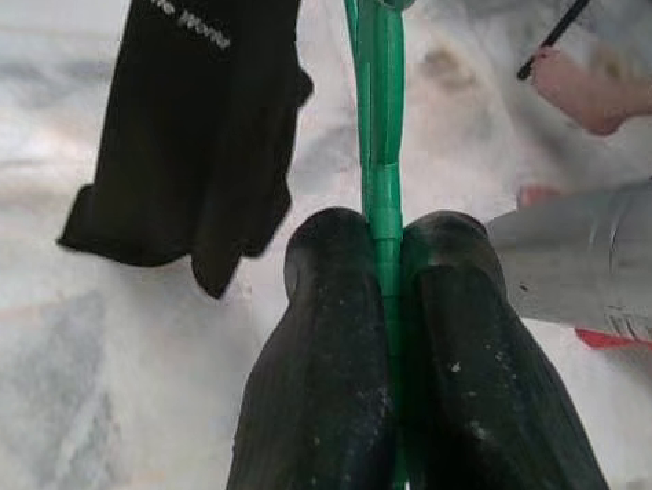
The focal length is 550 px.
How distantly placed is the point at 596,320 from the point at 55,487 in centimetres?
64.1

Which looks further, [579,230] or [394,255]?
[579,230]

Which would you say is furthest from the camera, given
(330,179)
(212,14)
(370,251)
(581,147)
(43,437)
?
(581,147)

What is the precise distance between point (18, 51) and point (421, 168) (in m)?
0.653

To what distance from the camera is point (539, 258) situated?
373mm

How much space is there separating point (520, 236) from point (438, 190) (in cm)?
56.4

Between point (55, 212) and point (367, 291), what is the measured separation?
77.7 centimetres

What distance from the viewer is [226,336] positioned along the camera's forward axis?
78.0cm

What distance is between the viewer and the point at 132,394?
727 millimetres

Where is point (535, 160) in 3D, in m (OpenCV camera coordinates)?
(0.402, -0.161, 1.037)

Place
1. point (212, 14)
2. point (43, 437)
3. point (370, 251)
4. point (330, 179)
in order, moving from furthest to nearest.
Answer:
point (330, 179) → point (43, 437) → point (212, 14) → point (370, 251)

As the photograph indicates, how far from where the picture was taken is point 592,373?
942mm

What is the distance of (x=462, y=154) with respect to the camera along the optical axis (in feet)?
3.227

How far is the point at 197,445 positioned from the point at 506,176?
686 millimetres

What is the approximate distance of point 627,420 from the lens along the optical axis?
3.079 ft

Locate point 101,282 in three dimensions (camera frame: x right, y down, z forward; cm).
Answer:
(-30.0, 5.1, 74.7)

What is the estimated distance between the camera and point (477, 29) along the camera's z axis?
1087mm

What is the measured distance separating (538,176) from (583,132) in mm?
178

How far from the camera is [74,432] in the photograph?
27.40 inches

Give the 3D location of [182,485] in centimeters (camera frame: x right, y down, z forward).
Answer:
(-17.9, 29.9, 70.3)

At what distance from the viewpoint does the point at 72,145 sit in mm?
787

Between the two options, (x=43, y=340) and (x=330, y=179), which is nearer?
(x=43, y=340)

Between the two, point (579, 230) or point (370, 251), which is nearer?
point (370, 251)
